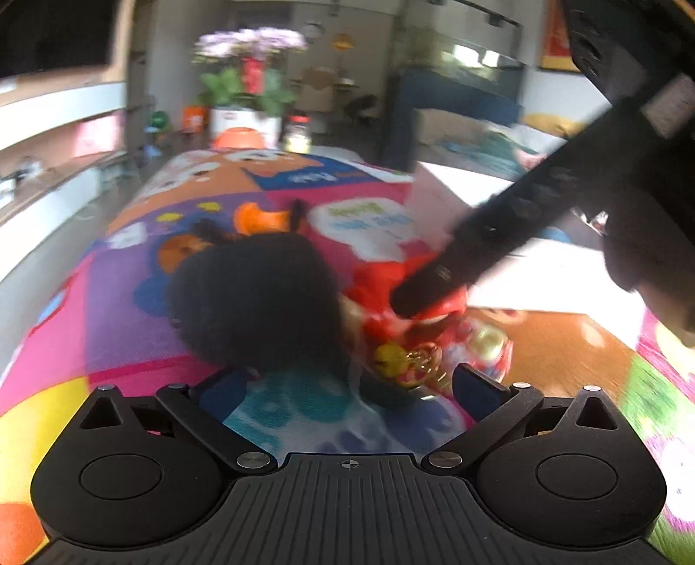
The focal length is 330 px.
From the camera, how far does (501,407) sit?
8.0 cm

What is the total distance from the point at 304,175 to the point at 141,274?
0.279 metres

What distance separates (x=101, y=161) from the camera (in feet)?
4.847

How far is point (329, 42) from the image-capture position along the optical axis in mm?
3831

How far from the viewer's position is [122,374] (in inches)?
5.23

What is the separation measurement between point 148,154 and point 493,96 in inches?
107.22

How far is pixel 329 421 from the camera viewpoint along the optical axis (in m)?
0.149

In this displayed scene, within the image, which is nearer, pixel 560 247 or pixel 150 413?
pixel 150 413

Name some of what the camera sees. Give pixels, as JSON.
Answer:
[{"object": "red toy", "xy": [387, 283]}, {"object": "black plush", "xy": [256, 304]}]

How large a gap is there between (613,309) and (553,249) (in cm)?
15.3

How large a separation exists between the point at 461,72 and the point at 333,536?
2.585 m

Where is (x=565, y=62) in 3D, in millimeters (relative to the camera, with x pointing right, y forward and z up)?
(1423, 1372, 1472)

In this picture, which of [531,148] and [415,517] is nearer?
[415,517]

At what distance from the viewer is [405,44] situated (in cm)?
197.4

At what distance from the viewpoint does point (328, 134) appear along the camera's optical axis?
3.664 meters

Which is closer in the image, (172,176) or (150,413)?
(150,413)

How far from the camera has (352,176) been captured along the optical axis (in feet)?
1.495

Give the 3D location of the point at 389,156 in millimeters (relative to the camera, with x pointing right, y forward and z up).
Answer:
(272, 2028, 870)
